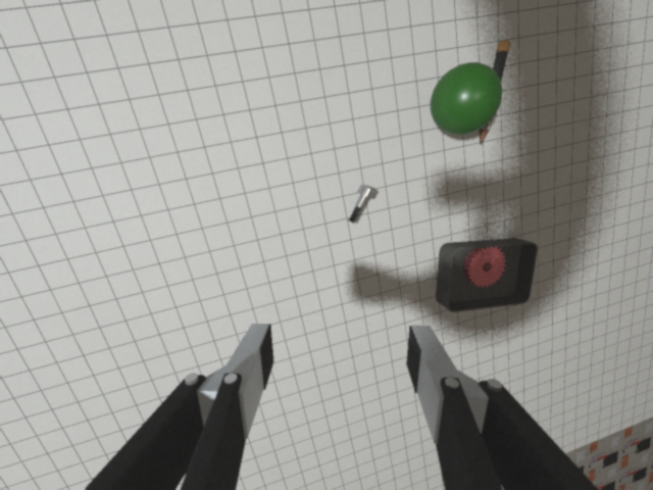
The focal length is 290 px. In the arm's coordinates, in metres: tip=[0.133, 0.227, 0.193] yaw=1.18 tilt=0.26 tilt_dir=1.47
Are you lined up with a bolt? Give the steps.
Bolt: pixel (361, 201)
Going straight down, the gripper lands at: (303, 262)
Offset right in the image ≈ 0.055 m
Offset up in the image ≈ 0.060 m
Image right, in the arm's axes = (cos(yaw), sin(yaw)) = (cos(1.18), sin(1.18)) = (0.381, 0.925)
Image up, in the arm's axes = (-sin(yaw), cos(yaw)) = (-0.925, 0.381)
Move = offset right × image right + offset up × image up = 0.055 × (0.381, 0.925) + 0.060 × (-0.925, 0.381) = (-0.035, 0.074) m
Goal = tip + move = (0.133, 0.227) + (-0.035, 0.074) = (0.098, 0.301) m
Length of the move = √((-0.035)² + 0.074²) = 0.082 m
Lined up (within 0.02 m)? 0.082 ≥ 0.02, so no
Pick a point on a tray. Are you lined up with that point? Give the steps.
Tray: pixel (494, 294)
Going straight down, the gripper lands at: (303, 262)
Offset right in the image ≈ 0.224 m
Offset up in the image ≈ -0.055 m
Image right, in the arm's axes = (cos(yaw), sin(yaw)) = (cos(1.18), sin(1.18)) = (0.381, 0.925)
Image up, in the arm's axes = (-sin(yaw), cos(yaw)) = (-0.925, 0.381)
Move = offset right × image right + offset up × image up = 0.224 × (0.381, 0.925) + (-0.055) × (-0.925, 0.381) = (0.136, 0.186) m
Goal = tip + move = (0.133, 0.227) + (0.136, 0.186) = (0.269, 0.413) m
Length of the move = √(0.136² + 0.186²) = 0.230 m
Lined up (within 0.02 m)? 0.230 ≥ 0.02, so no
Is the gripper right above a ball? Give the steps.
Ball: pixel (465, 98)
Going straight down, the gripper lands at: (303, 262)
Offset right in the image ≈ 0.126 m
Offset up in the image ≈ 0.142 m
Image right, in the arm's axes = (cos(yaw), sin(yaw)) = (cos(1.18), sin(1.18)) = (0.381, 0.925)
Image up, in the arm's axes = (-sin(yaw), cos(yaw)) = (-0.925, 0.381)
Move = offset right × image right + offset up × image up = 0.126 × (0.381, 0.925) + 0.142 × (-0.925, 0.381) = (-0.083, 0.171) m
Goal = tip + move = (0.133, 0.227) + (-0.083, 0.171) = (0.050, 0.398) m
Length of the move = √((-0.083)² + 0.171²) = 0.190 m
Lined up (within 0.02 m)? 0.190 ≥ 0.02, so no
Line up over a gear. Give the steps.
Gear: pixel (490, 268)
Going straight down, the gripper lands at: (303, 262)
Offset right in the image ≈ 0.206 m
Offset up in the image ≈ -0.019 m
Image right, in the arm's axes = (cos(yaw), sin(yaw)) = (cos(1.18), sin(1.18)) = (0.381, 0.925)
Image up, in the arm's axes = (-sin(yaw), cos(yaw)) = (-0.925, 0.381)
Move = offset right × image right + offset up × image up = 0.206 × (0.381, 0.925) + (-0.019) × (-0.925, 0.381) = (0.096, 0.183) m
Goal = tip + move = (0.133, 0.227) + (0.096, 0.183) = (0.229, 0.410) m
Length of the move = √(0.096² + 0.183²) = 0.207 m
Lined up already (within 0.02 m)? 0.207 ≥ 0.02, so no
